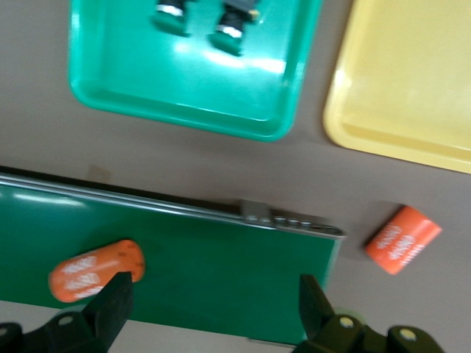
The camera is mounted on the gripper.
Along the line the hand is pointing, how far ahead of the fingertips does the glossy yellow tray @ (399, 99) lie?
approx. 18.4 cm

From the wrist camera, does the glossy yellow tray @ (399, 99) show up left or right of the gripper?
right

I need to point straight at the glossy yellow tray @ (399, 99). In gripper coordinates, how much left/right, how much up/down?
right: 20.4 cm / up: 13.1 cm

